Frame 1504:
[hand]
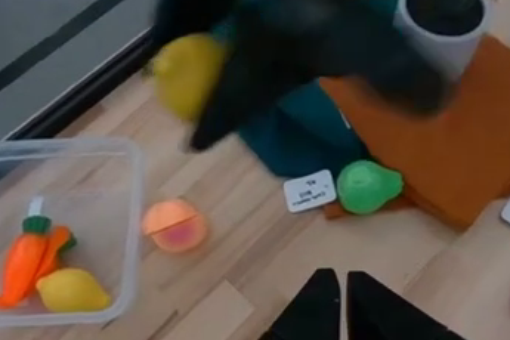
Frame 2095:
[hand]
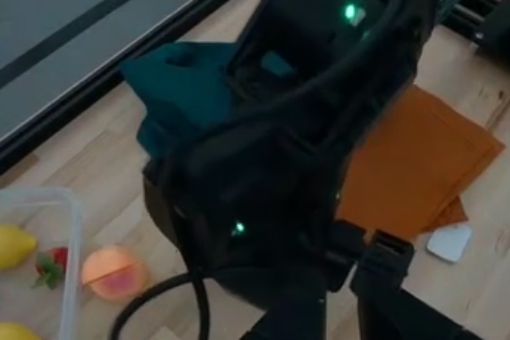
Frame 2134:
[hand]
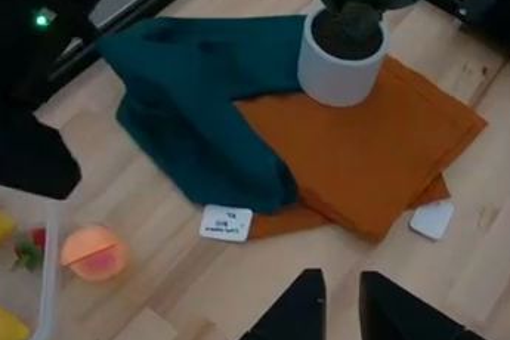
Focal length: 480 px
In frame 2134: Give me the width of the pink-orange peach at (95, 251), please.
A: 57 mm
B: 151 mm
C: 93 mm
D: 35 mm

A

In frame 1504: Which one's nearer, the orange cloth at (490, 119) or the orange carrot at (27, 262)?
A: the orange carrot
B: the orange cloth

A

